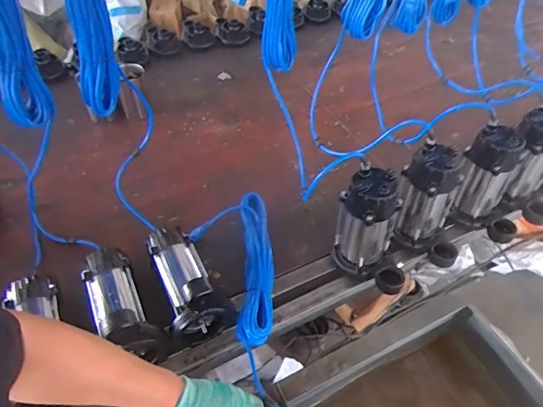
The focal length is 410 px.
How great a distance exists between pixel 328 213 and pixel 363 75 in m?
0.594

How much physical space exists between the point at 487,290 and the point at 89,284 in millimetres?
1490

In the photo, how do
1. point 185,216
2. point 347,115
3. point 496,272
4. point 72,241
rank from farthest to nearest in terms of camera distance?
point 496,272, point 347,115, point 185,216, point 72,241

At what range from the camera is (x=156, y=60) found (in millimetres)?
1371

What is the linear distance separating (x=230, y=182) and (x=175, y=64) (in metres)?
0.592

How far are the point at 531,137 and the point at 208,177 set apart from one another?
0.746m

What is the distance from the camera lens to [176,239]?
82.1 centimetres

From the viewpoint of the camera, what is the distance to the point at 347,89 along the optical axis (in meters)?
1.325

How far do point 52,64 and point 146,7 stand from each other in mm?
1367

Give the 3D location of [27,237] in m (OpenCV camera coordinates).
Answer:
(-0.539, 0.075, 0.907)

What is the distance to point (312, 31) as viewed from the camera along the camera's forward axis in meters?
1.572

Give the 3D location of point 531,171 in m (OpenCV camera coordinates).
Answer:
(0.589, -0.072, 0.928)

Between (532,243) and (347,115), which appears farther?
(532,243)

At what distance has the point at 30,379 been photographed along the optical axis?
456 millimetres

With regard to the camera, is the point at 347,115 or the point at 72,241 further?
the point at 347,115

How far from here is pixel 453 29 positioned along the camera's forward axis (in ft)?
4.756

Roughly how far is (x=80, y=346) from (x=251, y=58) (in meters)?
1.101

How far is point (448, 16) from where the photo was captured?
94.2cm

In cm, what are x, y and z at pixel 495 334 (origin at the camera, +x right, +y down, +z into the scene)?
(44.0, 25.8, 80.6)

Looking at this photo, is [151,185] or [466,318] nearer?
[466,318]

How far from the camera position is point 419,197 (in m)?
0.864

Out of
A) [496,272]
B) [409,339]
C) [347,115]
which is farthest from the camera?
[496,272]

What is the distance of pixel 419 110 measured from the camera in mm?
1319
